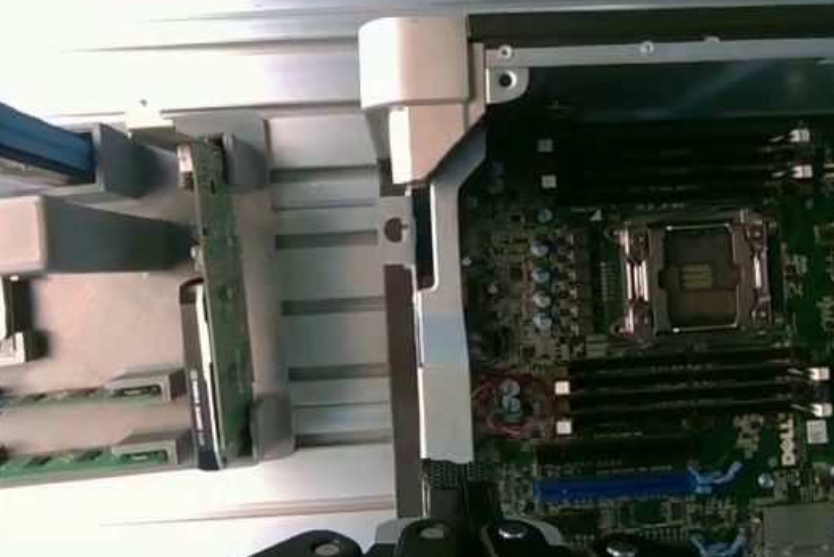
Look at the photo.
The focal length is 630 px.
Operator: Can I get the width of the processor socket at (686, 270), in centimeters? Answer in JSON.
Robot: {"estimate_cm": 8.6}
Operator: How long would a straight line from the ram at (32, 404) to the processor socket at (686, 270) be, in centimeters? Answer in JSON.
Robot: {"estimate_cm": 37.8}
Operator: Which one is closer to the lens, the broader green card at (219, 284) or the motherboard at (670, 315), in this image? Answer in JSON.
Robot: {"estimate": "broader green card"}
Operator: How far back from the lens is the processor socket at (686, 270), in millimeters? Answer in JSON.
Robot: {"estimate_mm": 363}
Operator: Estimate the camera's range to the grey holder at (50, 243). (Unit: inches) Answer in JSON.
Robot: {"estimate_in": 9.2}
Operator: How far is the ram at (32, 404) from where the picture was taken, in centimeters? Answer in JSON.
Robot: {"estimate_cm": 34.6}
